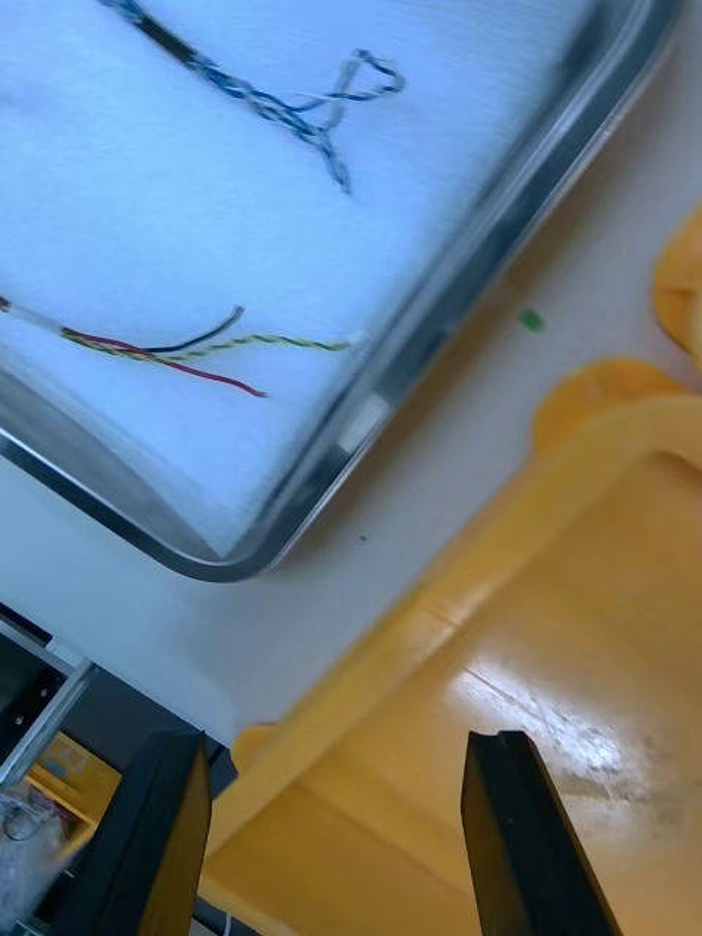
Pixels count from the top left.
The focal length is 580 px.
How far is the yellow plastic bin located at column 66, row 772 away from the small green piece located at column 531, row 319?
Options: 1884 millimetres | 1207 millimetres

1884 millimetres

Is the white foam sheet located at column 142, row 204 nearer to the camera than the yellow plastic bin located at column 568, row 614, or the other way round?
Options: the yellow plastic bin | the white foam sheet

the white foam sheet

